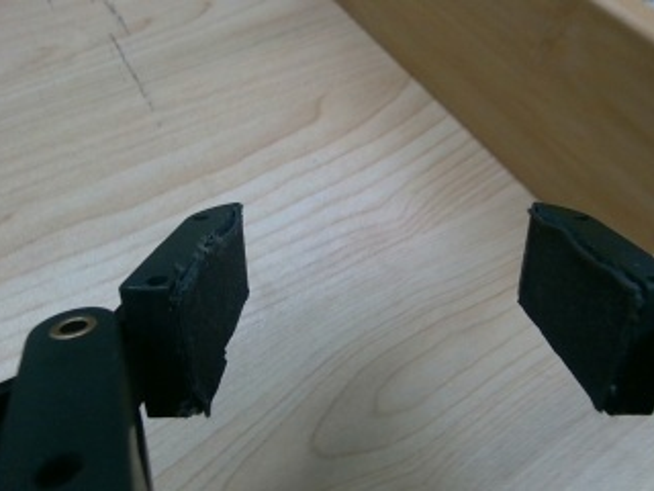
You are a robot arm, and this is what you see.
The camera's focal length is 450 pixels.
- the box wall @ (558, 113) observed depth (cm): 14.7
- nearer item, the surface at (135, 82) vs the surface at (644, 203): surface at (644, 203)
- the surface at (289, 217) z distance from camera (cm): 17.2
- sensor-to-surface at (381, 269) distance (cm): 16.0
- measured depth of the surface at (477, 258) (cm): 16.2
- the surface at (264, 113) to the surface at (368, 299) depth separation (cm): 4.7
